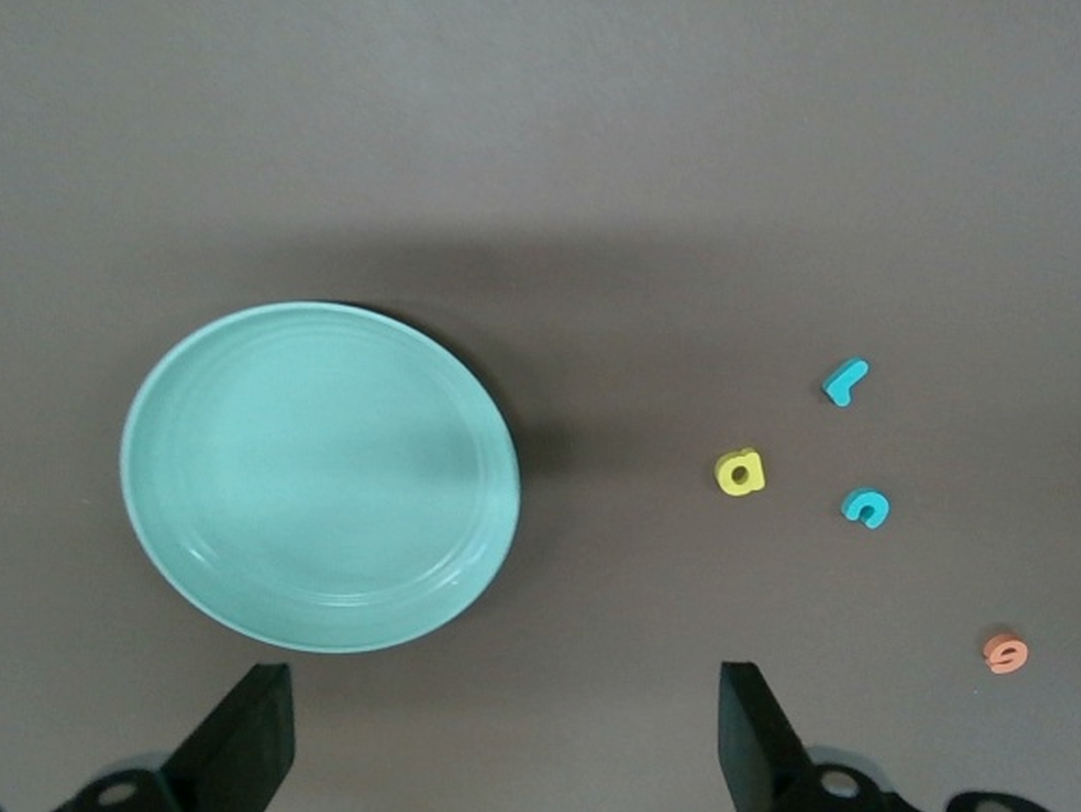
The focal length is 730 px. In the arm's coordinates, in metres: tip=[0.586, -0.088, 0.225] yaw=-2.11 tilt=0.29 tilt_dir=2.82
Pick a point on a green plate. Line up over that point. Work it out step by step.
Green plate: at (318, 474)
Where the gripper would land: (504, 363)
Gap right in the image ≈ -0.102 m
Gap up in the image ≈ -0.056 m
Image right, in the arm's axes = (cos(yaw), sin(yaw)) = (cos(-2.11), sin(-2.11)) = (-0.513, -0.858)
Image up, in the arm's axes = (-sin(yaw), cos(yaw)) = (0.858, -0.513)
Move = gap right × image right + gap up × image up = -0.102 × (-0.513, -0.858) + (-0.056) × (0.858, -0.513) = (0.004, 0.116) m
Target = tip + move = (0.586, -0.088) + (0.004, 0.116) = (0.590, 0.028) m
Length of the move = √(0.004² + 0.116²) = 0.116 m
Lined up before moving (within 0.02 m)? 0.116 ≥ 0.02, so no
